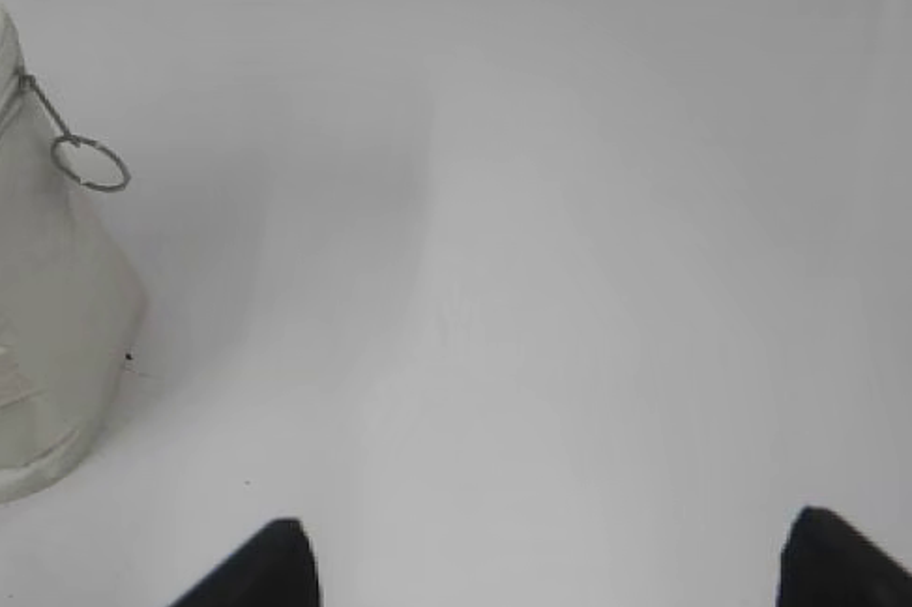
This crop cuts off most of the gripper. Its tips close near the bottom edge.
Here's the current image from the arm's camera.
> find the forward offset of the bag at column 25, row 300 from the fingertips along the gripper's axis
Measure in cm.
21
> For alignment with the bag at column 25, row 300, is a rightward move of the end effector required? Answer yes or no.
no
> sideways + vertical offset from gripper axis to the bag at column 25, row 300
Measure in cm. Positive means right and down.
[-18, 3]
